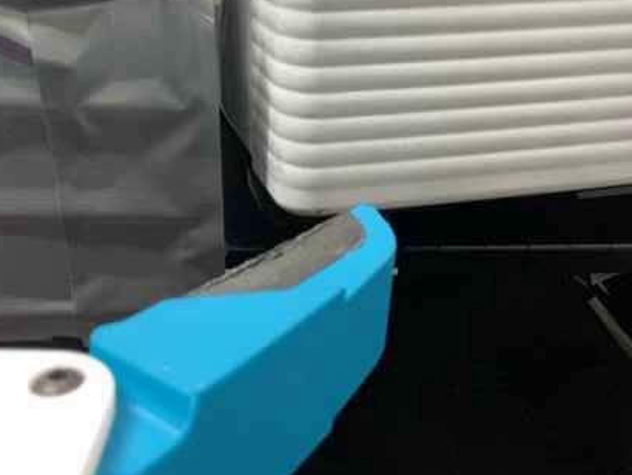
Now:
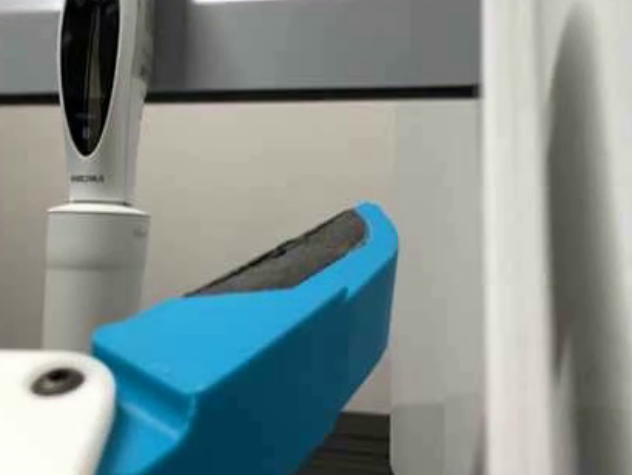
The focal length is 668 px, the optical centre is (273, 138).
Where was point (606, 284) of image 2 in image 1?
out of view
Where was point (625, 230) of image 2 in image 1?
out of view
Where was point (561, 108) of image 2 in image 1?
out of view
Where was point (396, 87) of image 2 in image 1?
out of view
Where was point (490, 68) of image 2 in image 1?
out of view
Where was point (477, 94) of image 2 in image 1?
out of view
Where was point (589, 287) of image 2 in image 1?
out of view
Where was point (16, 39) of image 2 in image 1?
out of view
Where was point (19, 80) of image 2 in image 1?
out of view
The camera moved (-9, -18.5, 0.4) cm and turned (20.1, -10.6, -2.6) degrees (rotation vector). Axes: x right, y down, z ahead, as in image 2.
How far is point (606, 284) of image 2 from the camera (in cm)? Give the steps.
Match in image 1: out of view, so can't triangulate
Estimated depth ≈ 23.8 cm
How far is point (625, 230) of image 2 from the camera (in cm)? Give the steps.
Match in image 1: out of view, so can't triangulate
Estimated depth ≈ 22.9 cm
